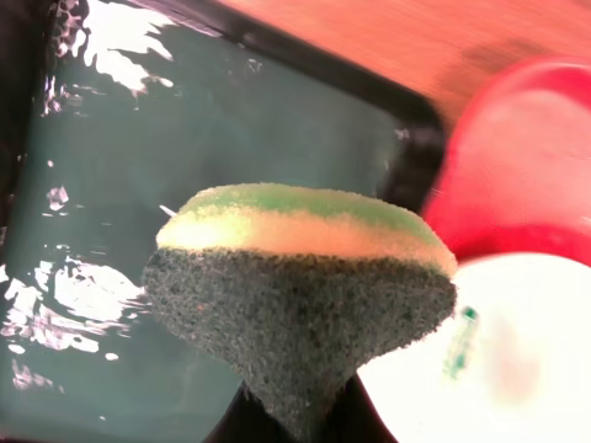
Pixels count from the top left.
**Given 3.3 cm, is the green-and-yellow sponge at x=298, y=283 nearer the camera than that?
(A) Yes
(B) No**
B

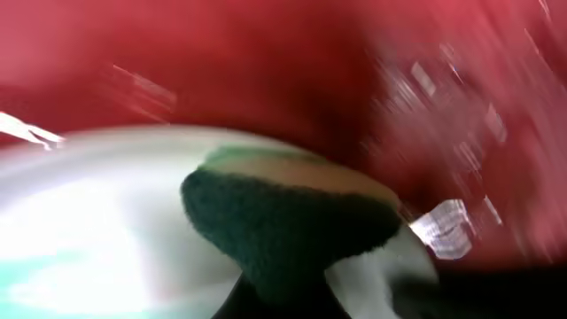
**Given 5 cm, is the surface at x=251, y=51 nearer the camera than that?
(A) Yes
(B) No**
B

